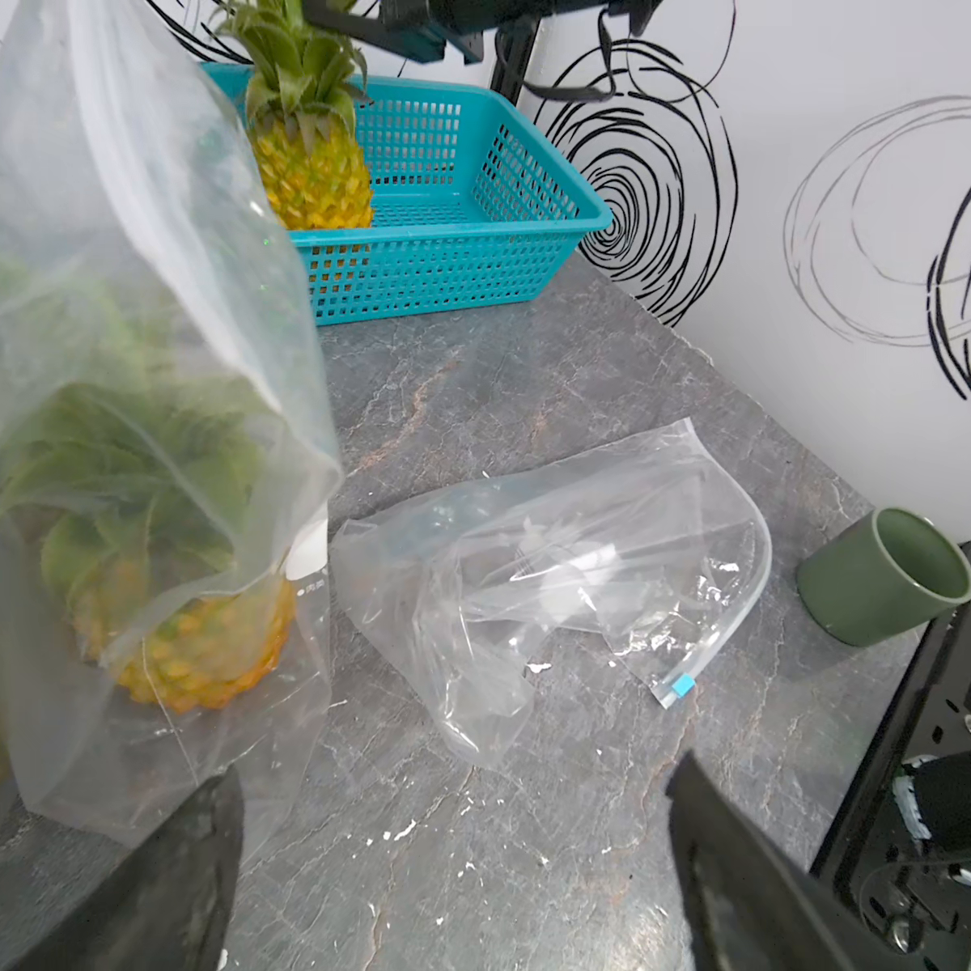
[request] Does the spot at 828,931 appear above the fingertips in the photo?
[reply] no
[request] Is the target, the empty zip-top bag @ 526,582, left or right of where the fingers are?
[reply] right
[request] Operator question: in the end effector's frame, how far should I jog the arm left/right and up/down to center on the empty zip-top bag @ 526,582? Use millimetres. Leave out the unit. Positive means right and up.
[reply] (56, -149)
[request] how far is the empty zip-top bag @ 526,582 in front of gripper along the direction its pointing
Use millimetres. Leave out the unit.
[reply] 265
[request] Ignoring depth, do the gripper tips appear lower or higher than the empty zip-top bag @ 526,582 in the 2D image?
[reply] lower
